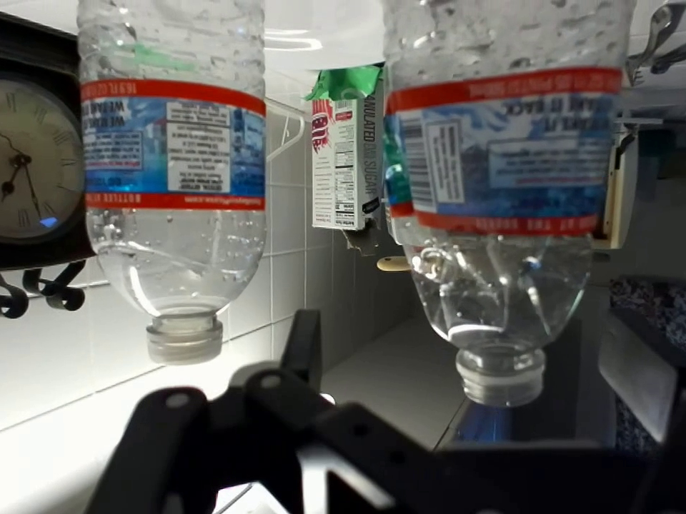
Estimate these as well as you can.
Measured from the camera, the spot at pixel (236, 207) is 190 millimeters away.
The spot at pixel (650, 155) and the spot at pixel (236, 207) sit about 1058 millimeters from each other.
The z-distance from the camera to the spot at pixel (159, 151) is 174 millimeters.
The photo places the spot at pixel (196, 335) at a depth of 202 millimeters.
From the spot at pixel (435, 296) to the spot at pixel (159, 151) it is 101 millimeters.
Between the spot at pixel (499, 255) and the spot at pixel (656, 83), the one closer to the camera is the spot at pixel (499, 255).
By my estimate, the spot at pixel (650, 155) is 1009 millimeters from the camera.
